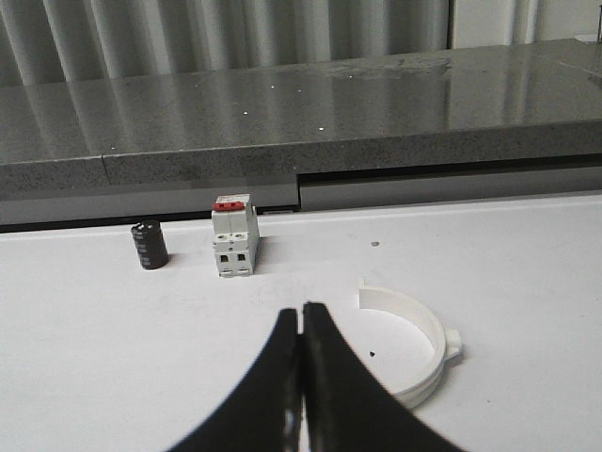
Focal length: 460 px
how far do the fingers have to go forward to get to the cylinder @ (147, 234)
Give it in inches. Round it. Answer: 14 inches
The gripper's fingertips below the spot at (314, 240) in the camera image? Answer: Yes
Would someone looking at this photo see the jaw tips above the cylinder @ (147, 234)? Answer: No
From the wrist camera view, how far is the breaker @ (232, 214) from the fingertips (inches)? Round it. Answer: 14 inches
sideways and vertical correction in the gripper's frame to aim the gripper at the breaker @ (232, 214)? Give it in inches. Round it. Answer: Left 3 inches, down 4 inches
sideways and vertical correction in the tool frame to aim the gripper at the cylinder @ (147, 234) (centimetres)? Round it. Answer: Left 16 centimetres, down 12 centimetres
